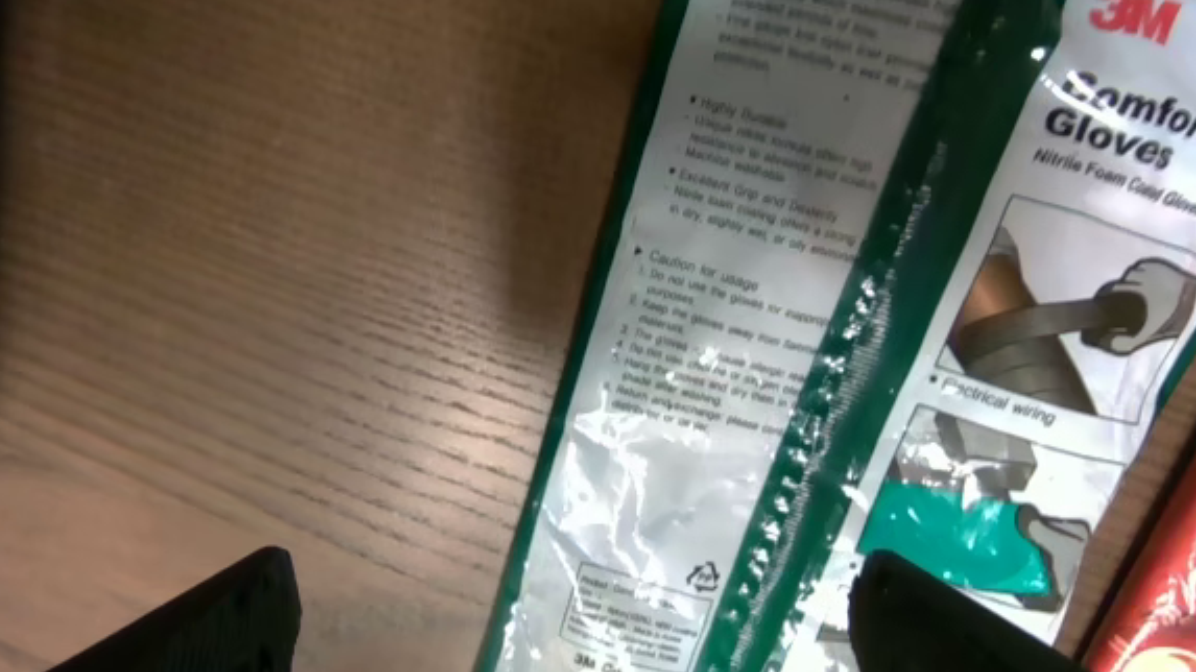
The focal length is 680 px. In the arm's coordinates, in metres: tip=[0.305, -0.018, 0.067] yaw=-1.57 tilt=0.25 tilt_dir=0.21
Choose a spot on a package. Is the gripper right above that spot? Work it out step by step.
Package: pixel (835, 347)
Where the gripper would land: (580, 425)
Error right in the image ≈ 0.057 m
Error up in the image ≈ 0.022 m
Image right, in the arm's axes = (cos(yaw), sin(yaw)) = (cos(-1.57), sin(-1.57)) = (0.001, -1.000)
Image up, in the arm's axes = (-sin(yaw), cos(yaw)) = (1.000, 0.001)
Move = error right × image right + error up × image up = 0.057 × (0.001, -1.000) + 0.022 × (1.000, 0.001) = (0.022, -0.057) m
Goal = tip + move = (0.305, -0.018) + (0.022, -0.057) = (0.327, -0.075) m
Distance to move = √(0.022² + (-0.057)²) = 0.061 m
Lined up (within 0.02 m)? 0.061 ≥ 0.02, so no
